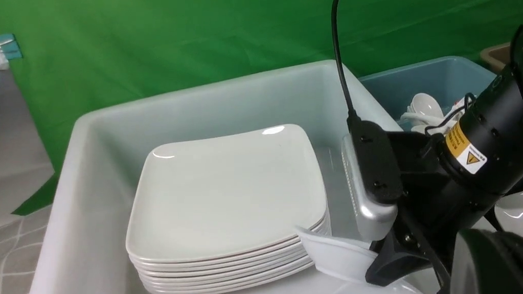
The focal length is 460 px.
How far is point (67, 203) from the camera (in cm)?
51.5
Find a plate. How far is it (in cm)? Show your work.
Pixel: (226, 184)
Edges: (132, 210), (322, 180)
Size in the image = √((322 - 132)² + (210 - 180)²) = 192 px
True size ≈ 24.3 cm
Depth = focal length · true size / size in the image = 460 · 24.3 / 192 = 58.2 cm
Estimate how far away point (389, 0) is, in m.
0.768
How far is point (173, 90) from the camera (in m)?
0.717
